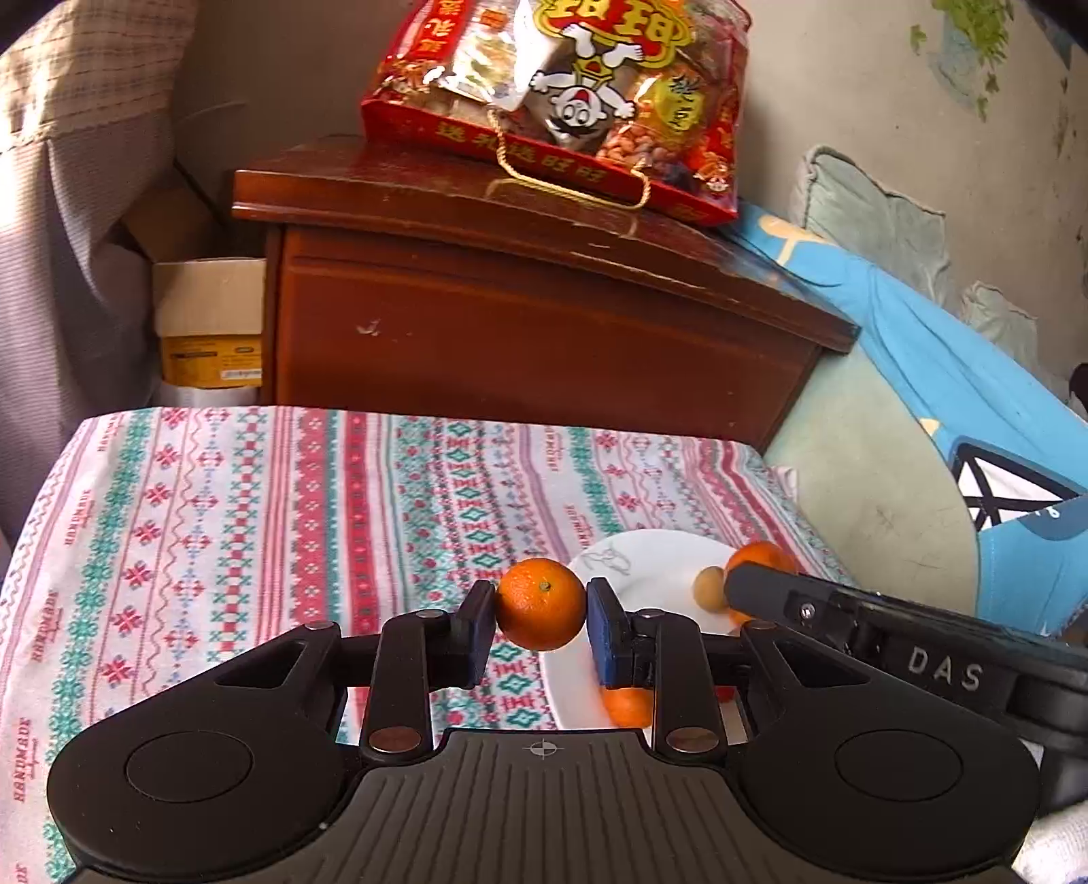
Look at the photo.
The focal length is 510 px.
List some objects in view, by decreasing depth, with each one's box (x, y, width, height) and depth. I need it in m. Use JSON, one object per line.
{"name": "red snack gift bag", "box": [362, 0, 389, 225], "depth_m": 0.390}
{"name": "cardboard box", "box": [153, 258, 112, 131], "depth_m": 0.365}
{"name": "white plate", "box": [540, 529, 204, 214], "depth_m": 0.303}
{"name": "small brown fruit", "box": [692, 566, 35, 47], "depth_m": 0.288}
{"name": "brown wooden cabinet", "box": [234, 137, 623, 312], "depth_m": 0.287}

